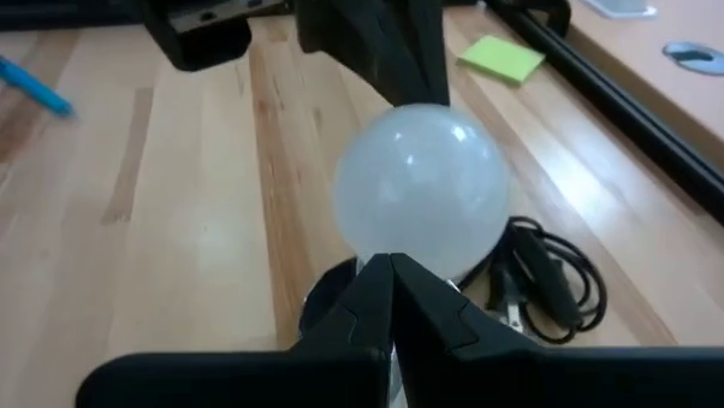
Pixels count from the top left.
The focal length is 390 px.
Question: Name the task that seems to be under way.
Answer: gripping a round white globe

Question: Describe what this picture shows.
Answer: Black gripper fingers are around a glossy white globe above a wooden table, with a coiled black cable, a yellow-green sticky note and a blue pen-like object nearby.

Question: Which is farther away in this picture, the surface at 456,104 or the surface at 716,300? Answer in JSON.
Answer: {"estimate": "surface at 456,104"}

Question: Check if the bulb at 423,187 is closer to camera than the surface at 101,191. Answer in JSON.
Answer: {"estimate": true}

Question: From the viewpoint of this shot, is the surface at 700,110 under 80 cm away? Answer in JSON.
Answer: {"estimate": true}

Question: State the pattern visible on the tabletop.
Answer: wood-grain planks in light and darker brown

